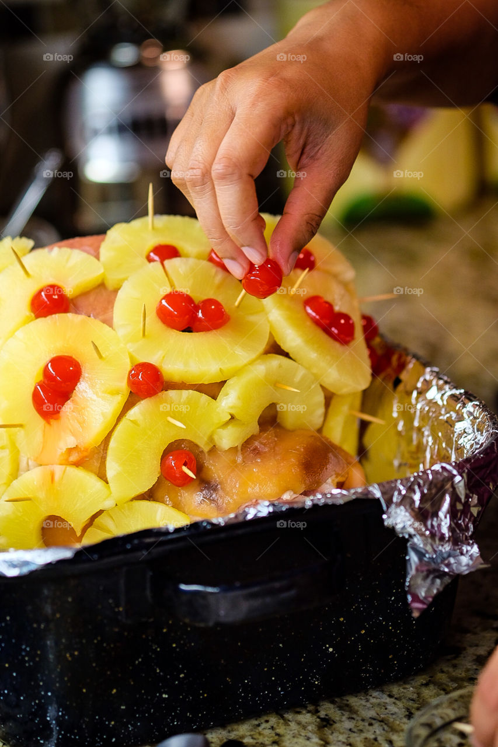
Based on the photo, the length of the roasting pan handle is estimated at 85 mm.
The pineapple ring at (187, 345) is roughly 89 mm across.
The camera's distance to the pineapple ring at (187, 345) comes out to 626 mm.
